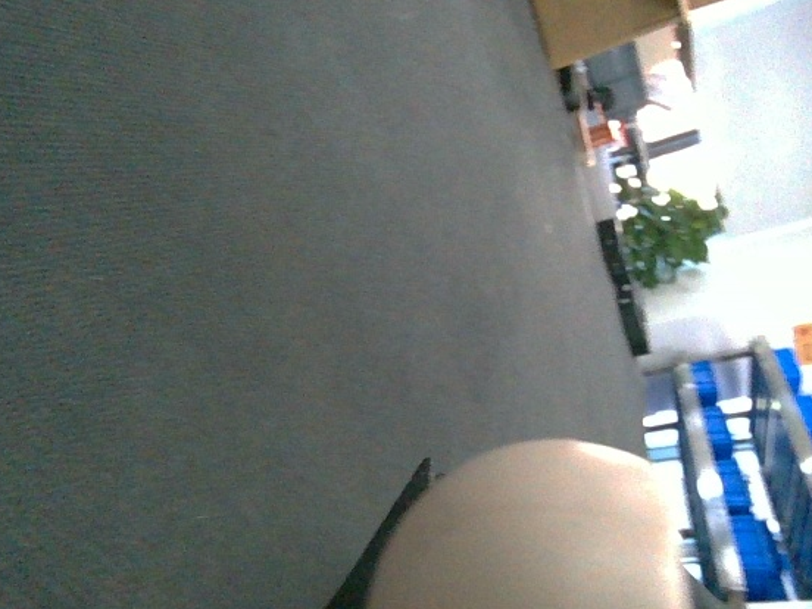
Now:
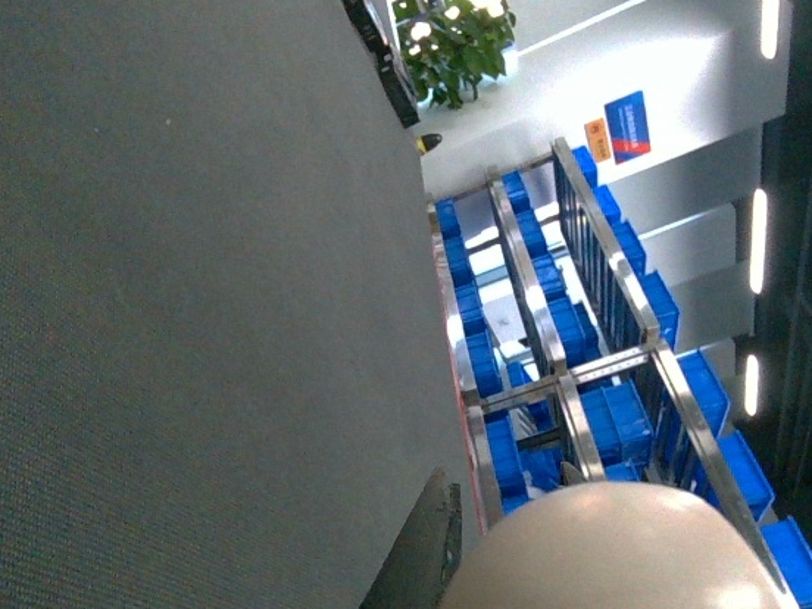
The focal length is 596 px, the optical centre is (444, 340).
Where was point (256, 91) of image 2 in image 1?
[549, 422]
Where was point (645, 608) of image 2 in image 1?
on the gripper
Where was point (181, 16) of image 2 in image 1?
[515, 383]
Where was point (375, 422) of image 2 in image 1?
out of view
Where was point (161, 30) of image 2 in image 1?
[505, 415]
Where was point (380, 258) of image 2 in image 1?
hidden
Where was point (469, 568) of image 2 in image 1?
on the gripper
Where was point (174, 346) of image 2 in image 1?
out of view
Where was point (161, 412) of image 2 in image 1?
out of view
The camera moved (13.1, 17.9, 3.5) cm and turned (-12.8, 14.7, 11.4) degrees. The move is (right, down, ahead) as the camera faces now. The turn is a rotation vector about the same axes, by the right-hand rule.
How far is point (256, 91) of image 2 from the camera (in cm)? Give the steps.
Same point in image 1: (549, 422)
Lens distortion: small
Corrected for the turn = (549, 422) rotated by (12.8, -14.7, -11.4) degrees = (396, 281)
Disparity in y = 281 − 91 = 190 px
Pixels from centre = 281 − 340 = -59 px
Depth = (focal length × move down − pixels from centre × move ahead) / disparity = (596 × 17.9 − (-59) × 3.5) / 190 = (10668.4 − (-206.5)) / 190 = 10874.9 / 190 = 57.2 cm
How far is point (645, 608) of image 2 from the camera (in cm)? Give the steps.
Same point in image 1: it moves with the camera, so can't triangulate
Estimated depth ≈ 6.7 cm
